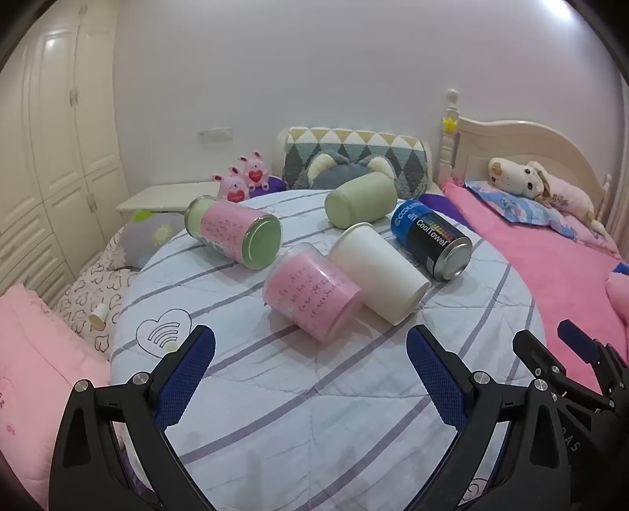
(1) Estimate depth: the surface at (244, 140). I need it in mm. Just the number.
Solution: 1215
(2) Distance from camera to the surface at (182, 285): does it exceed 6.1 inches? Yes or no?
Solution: Yes.
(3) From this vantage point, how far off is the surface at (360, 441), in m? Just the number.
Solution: 0.127
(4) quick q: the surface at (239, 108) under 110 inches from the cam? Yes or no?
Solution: Yes.
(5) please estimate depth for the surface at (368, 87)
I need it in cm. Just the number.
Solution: 94.8
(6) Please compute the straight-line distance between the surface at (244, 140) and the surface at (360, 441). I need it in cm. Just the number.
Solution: 140.0
